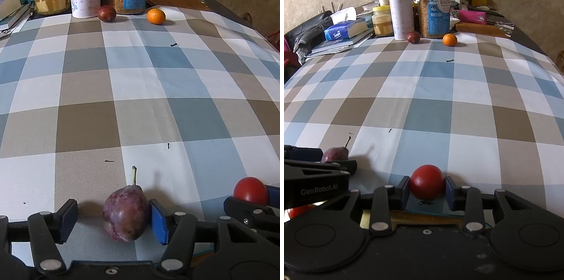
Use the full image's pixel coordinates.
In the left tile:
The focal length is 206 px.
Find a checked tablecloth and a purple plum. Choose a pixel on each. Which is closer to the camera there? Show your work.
Checked tablecloth: pixel (83, 108), depth ≈ 22.7 cm
Purple plum: pixel (126, 213), depth ≈ 12.9 cm
Compare the depths: 12.9 < 22.7
Answer: purple plum
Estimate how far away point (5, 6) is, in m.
0.355
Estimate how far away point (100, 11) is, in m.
0.336
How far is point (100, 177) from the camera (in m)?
0.184
